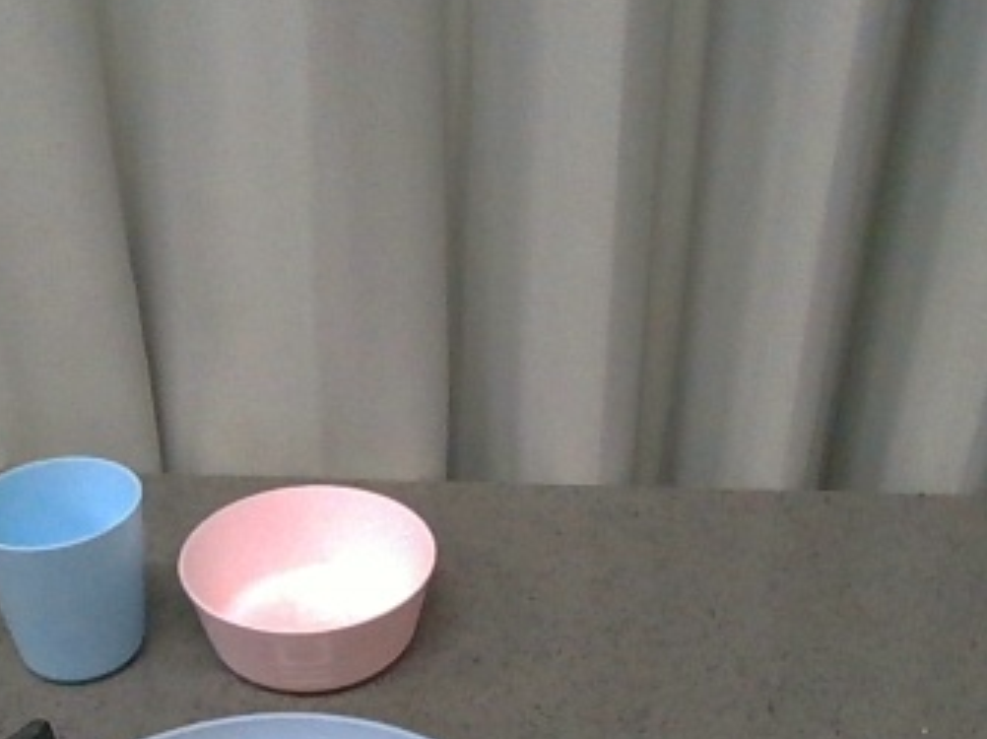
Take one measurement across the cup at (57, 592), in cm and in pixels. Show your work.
Real size ≈ 10.2 cm
Edges: (50, 460), (62, 682)
Size in the image = √((62 − 50)² + (682 − 460)²) = 222 px
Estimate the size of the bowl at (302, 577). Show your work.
Real size ≈ 11.1 cm
Edges: (184, 589), (424, 589)
Size in the image = 424 − 184 = 240 px
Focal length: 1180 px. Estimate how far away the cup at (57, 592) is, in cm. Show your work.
Depth = focal length × real size / size in the image = 1180 × 10.2 / 222 = 54.2 cm
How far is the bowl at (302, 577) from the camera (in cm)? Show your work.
Depth = focal length × real size / size in the image = 1180 × 11.1 / 240 = 54.6 cm
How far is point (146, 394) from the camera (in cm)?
68.4
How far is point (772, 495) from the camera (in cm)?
67.4
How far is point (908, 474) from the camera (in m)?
0.691
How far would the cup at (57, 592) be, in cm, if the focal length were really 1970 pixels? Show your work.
Depth = focal length × real size / size in the image = 1970 × 10.2 / 222 = 90.5 cm
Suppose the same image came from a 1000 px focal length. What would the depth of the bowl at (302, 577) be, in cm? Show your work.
Depth = focal length × real size / size in the image = 1000 × 11.1 / 240 = 46.2 cm
